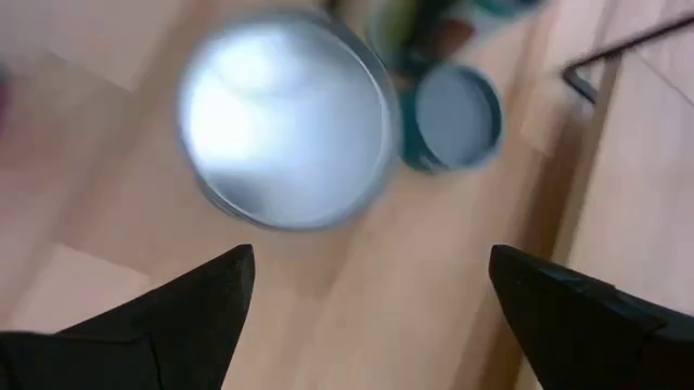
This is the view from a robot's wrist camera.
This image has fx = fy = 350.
Q: How far off is the bluish-topped can located at (455,113) from whoever took this picture?
A: about 21 cm
Q: How much more forward travel do the fingers need to be level with the silver-topped can located at (284,119)?
A: about 2 cm
Q: Should the end effector go left or right so it's aligned with the silver-topped can located at (284,119)?
A: left
Q: In this picture, the bluish-topped can located at (455,113) is left of the gripper or right?
A: right
Q: Where is the bluish-topped can located at (455,113) vertically relative to where my hand is pointing, in the wrist camera image?
A: up: 3 cm
